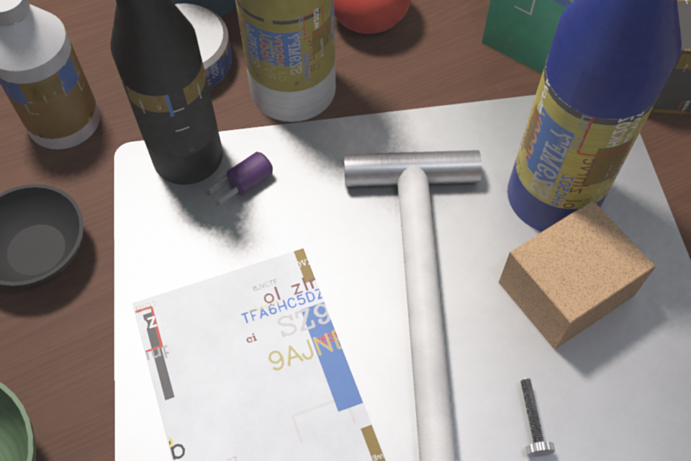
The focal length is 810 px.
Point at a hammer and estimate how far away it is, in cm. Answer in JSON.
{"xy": [421, 275], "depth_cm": 60.1}
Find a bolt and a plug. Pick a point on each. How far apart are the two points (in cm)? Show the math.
Bolt: at (535, 423), depth ≈ 55.8 cm
Plug: at (245, 175), depth ≈ 65.3 cm
Difference across the image ≈ 27.6 cm
Depth difference = 65.3 − 55.8 = 9.5 cm
Total distance = √(difference across the image² + depth difference²) = √(27.6² + 9.5²) = 29.2 cm
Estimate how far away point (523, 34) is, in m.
0.706
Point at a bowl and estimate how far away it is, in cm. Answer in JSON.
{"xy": [37, 233], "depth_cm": 64.4}
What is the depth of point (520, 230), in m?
0.648
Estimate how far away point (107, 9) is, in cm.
77.0
